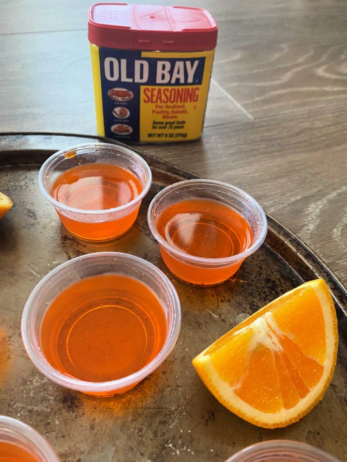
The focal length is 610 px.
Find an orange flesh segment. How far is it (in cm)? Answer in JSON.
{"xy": [276, 358], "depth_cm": 28.6}
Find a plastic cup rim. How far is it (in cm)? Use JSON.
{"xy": [110, 383], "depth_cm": 27.1}
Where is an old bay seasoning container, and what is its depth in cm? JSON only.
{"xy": [150, 71], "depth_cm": 36.6}
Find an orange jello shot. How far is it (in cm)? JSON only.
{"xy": [205, 229], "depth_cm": 35.0}
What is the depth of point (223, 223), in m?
0.354
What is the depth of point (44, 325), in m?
0.301
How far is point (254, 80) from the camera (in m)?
0.489
